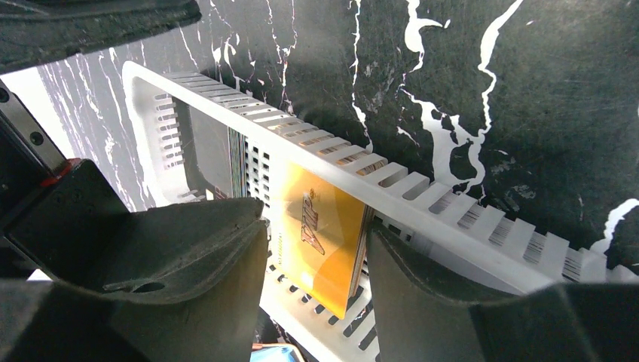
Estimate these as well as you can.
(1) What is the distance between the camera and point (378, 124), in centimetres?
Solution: around 13.7cm
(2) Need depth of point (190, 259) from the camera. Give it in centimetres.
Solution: around 14.6cm
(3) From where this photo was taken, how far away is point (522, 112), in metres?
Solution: around 0.100m
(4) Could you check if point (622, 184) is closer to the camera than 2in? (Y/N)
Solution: N
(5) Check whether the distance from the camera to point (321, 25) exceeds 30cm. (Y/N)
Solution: N
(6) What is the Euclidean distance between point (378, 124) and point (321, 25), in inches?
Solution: around 1.9in
